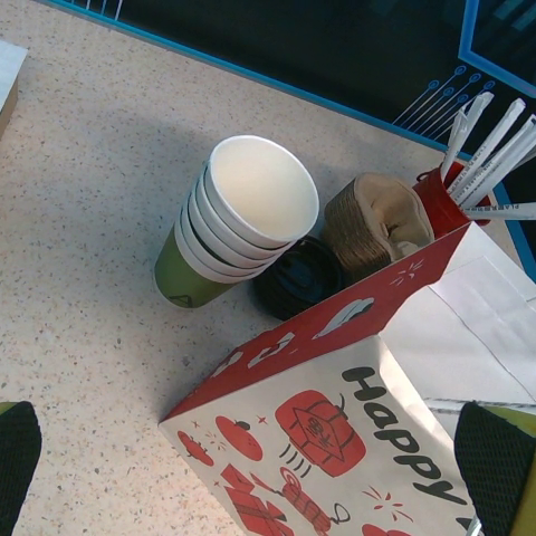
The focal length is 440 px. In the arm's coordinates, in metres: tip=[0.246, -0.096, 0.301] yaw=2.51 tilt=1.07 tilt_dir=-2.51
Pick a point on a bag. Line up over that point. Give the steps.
Bag: at (312, 434)
Where the gripper would land: (58, 485)
Offset right in the image: about 0.092 m
Offset up in the image: about 0.020 m
Image right, in the arm's axes = (cos(yaw), sin(yaw)) = (cos(2.51), sin(2.51)) = (-0.807, 0.590)
Image up, in the arm's axes = (-sin(yaw), cos(yaw)) = (-0.590, -0.807)
Move = offset right * image right + offset up * image up = 0.092 * (-0.807, 0.590) + 0.020 * (-0.590, -0.807) = (-0.086, 0.038) m
Goal = tip + move = (0.246, -0.096) + (-0.086, 0.038) = (0.160, -0.058) m
Distance to move = sqrt((-0.086)^2 + 0.038^2) = 0.094 m
Lined up to begin with (within 0.02 m)? 0.094 >= 0.02, so no
